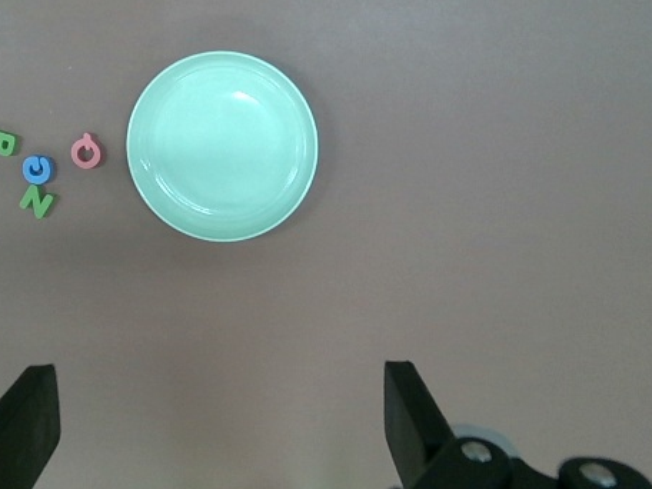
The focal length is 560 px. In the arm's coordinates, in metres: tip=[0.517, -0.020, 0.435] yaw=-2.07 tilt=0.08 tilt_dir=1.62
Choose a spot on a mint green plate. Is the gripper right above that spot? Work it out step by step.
Mint green plate: pixel (220, 129)
Spot straight below the gripper: (271, 162)
Error right in the image: about -0.054 m
Error up in the image: about 0.036 m
Image right, in the arm's axes = (cos(yaw), sin(yaw)) = (cos(-2.07), sin(-2.07)) = (-0.479, -0.878)
Image up, in the arm's axes = (-sin(yaw), cos(yaw)) = (0.878, -0.479)
Move = error right * image right + error up * image up = -0.054 * (-0.479, -0.878) + 0.036 * (0.878, -0.479) = (0.057, 0.030) m
Target = tip + move = (0.517, -0.020) + (0.057, 0.030) = (0.574, 0.010) m
Distance to move = sqrt(0.057^2 + 0.030^2) = 0.064 m
Lined up (within 0.02 m)? 0.064 >= 0.02, so no
